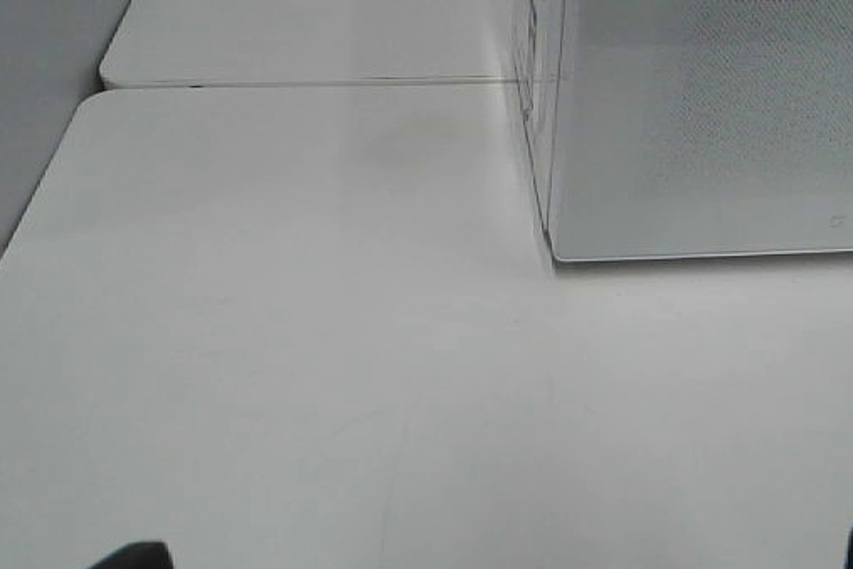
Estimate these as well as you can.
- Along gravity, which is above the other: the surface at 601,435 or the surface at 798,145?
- The surface at 798,145.
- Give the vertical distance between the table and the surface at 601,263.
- About 0.0 cm.
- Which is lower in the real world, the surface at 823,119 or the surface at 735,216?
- The surface at 735,216.
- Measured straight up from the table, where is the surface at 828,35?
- About 15.6 cm.
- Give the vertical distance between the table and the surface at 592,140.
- About 10.4 cm.
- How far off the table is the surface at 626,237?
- About 3.3 cm.
